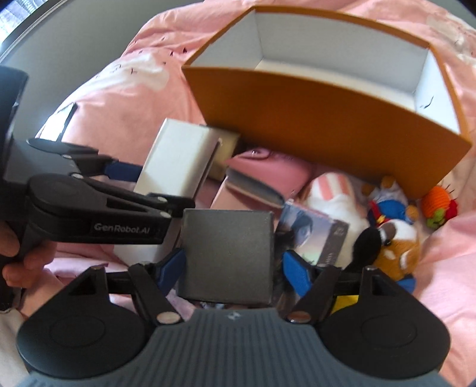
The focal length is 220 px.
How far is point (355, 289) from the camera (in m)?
0.079
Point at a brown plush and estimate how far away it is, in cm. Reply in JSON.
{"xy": [395, 247], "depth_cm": 15.6}
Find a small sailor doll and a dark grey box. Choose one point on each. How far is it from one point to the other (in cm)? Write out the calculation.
Small sailor doll: pixel (389, 205), depth ≈ 19.1 cm
Dark grey box: pixel (227, 250), depth ≈ 14.4 cm
Difference across the image ≈ 16.8 cm
Depth difference = 19.1 - 14.4 = 4.7 cm
Straight-line distance = sqrt(difference across the image^2 + depth difference^2) = sqrt(16.8^2 + 4.7^2) = 17.4 cm
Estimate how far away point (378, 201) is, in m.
0.205
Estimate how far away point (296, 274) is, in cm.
10.7
